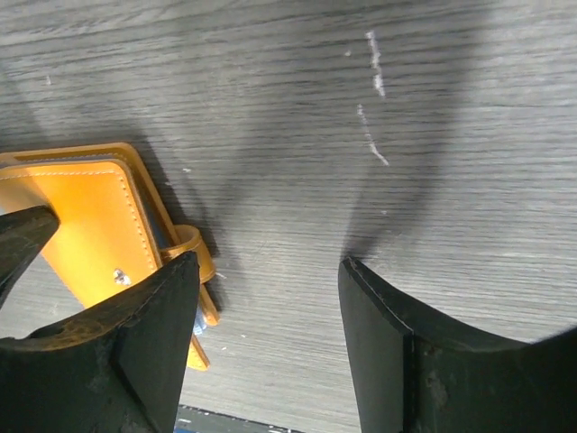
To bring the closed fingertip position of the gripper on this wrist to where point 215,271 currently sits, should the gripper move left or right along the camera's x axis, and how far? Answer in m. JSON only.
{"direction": "left", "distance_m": 0.025}

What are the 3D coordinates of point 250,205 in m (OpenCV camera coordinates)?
(-0.014, -0.004, 0.143)

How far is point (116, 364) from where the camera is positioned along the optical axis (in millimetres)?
69

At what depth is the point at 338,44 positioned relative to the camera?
0.098 m

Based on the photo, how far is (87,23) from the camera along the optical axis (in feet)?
0.361

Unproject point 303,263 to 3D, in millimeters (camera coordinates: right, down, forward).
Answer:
(6, 19, 158)

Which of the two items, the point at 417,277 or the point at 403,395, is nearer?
the point at 403,395

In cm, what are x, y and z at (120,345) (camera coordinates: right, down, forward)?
(-3.1, 2.4, 7.1)

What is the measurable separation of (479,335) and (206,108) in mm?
95

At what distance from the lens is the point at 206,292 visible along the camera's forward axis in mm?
185

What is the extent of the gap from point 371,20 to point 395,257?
0.268ft

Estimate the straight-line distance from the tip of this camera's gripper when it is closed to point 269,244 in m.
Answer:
0.009

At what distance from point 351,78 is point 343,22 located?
0.046ft

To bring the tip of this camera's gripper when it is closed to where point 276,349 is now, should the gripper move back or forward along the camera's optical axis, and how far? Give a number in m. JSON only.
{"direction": "forward", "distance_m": 0.064}

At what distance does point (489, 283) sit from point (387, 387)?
7.6 cm

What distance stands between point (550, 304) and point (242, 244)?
0.116 m

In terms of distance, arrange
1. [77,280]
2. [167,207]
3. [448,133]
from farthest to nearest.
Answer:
[77,280] > [167,207] > [448,133]

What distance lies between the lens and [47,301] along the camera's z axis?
0.813 feet

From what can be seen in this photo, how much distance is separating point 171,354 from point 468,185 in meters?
0.098

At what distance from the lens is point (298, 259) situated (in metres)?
0.157

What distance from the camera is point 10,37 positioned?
119 mm

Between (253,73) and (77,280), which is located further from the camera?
(77,280)

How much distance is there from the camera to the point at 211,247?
166mm

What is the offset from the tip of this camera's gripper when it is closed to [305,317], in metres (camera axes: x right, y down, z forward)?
(0.016, 0.031, 0.035)

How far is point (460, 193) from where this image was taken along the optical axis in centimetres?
11.9

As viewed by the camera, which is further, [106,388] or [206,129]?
[206,129]

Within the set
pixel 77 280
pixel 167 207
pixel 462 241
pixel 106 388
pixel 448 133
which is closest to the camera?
pixel 106 388
